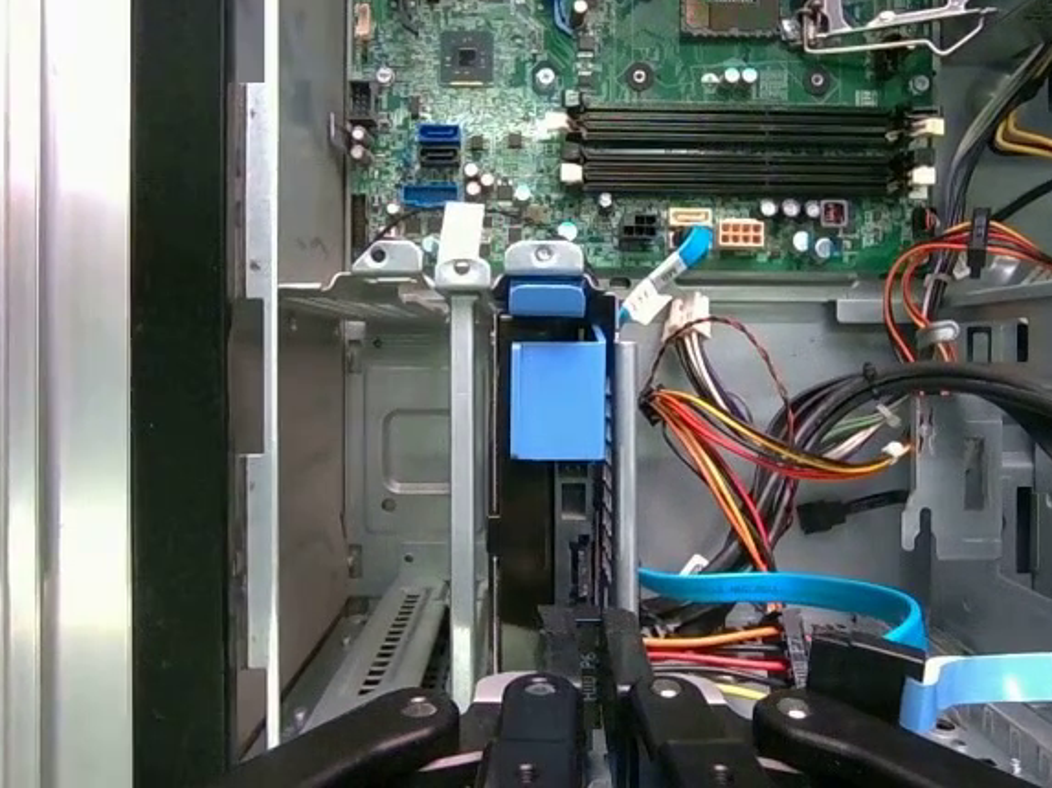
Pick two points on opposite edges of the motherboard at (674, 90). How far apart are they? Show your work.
Real size ≈ 24.1 cm
Endpoints: (349, 90), (931, 90)
Apparent size = 931 - 349 = 582 px
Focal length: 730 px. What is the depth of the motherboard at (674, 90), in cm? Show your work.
Depth = focal length · real size / apparent size = 730 · 24.1 / 582 = 30.2 cm
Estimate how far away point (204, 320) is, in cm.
14.2
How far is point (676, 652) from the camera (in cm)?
16.6
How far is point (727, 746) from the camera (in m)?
0.092
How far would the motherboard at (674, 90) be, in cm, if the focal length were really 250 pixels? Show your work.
Depth = focal length · real size / apparent size = 250 · 24.1 / 582 = 10.4 cm
